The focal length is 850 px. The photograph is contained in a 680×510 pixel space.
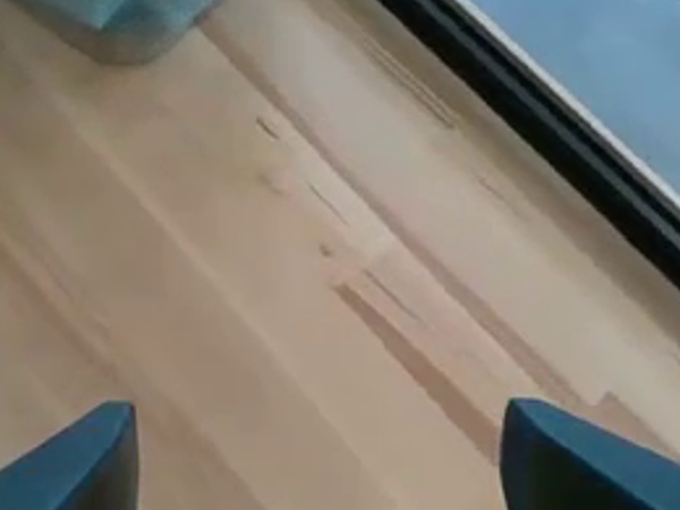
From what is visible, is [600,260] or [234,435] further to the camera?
[600,260]

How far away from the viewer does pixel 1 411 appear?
33.7 centimetres

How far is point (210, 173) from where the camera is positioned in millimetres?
411

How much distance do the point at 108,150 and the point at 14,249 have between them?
0.07m

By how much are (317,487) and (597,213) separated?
207mm

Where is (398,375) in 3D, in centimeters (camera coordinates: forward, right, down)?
(38.6, 2.6, 5.5)

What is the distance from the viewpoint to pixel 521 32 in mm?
1700

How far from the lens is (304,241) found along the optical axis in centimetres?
40.6

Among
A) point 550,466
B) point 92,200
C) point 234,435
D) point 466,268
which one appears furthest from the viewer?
point 466,268

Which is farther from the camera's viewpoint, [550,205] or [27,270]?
[550,205]

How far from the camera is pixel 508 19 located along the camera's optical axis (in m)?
1.71

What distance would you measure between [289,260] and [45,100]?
0.14m

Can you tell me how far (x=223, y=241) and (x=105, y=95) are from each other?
0.10 metres

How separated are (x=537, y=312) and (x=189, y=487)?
0.608 ft

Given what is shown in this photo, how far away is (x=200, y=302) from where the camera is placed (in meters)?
0.38

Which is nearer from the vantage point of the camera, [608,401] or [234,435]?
[234,435]

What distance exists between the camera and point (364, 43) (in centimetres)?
47.0

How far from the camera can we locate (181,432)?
0.35 m

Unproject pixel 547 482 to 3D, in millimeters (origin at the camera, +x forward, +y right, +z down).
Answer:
(94, 22, 25)

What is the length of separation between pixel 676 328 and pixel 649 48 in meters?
1.47

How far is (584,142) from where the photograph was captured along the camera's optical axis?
0.45 m

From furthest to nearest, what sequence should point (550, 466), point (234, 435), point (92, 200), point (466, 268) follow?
point (466, 268) → point (92, 200) → point (234, 435) → point (550, 466)

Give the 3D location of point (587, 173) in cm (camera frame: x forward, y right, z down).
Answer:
(44.8, 12.4, -4.1)
